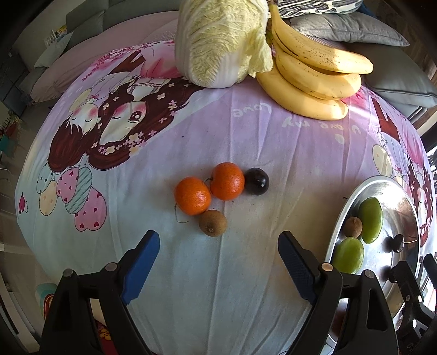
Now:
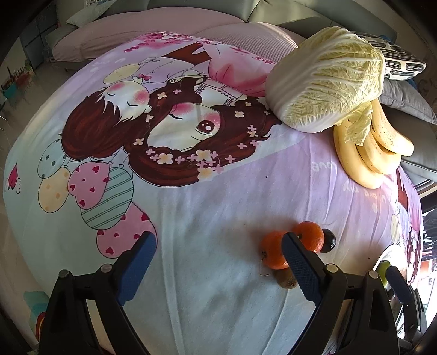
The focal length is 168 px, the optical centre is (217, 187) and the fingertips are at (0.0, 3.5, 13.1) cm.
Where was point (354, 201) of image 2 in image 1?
[303, 135]
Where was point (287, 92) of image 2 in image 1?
[184, 60]
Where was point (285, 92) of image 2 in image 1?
[183, 61]
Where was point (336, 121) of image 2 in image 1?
[240, 63]
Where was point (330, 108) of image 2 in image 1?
[218, 54]
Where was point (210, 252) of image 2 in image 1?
[140, 209]
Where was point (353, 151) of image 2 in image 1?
[282, 85]
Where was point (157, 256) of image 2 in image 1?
[107, 221]
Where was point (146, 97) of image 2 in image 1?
[96, 111]
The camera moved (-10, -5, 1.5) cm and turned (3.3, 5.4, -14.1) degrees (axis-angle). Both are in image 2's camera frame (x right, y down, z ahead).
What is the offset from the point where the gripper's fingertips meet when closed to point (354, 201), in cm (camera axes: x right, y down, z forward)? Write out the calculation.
In image 1: (303, 135)
Lens distortion: too large to triangulate
Estimated depth ≈ 19.0 cm
Right of the camera ≈ 20.7 cm
Down from the camera ≈ 2.0 cm
Offset = (right, down, depth) - fingertips = (20.7, 2.0, 19.0) - (0.0, 3.5, 13.1) = (20.7, -1.5, 5.9) cm
Would the fingertips close on that exact spot? no
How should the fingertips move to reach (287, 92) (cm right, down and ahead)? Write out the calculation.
In image 1: (184, 60)
Lens distortion: too large to triangulate
Estimated depth ≈ 15.9 cm
Right of the camera ≈ 8.0 cm
Down from the camera ≈ -11.1 cm
Offset = (right, down, depth) - fingertips = (8.0, -11.1, 15.9) - (0.0, 3.5, 13.1) = (8.0, -14.6, 2.8) cm
Would the fingertips close on that exact spot? no
